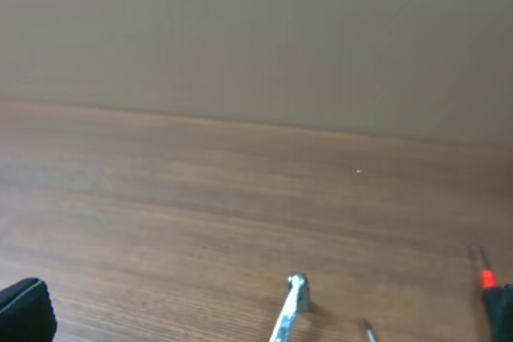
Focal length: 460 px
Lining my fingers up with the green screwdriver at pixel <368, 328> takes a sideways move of 67 millimeters to the right.
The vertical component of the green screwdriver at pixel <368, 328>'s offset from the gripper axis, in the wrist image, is 193 millimeters down.
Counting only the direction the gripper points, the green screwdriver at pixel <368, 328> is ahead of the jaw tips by 172 millimeters.
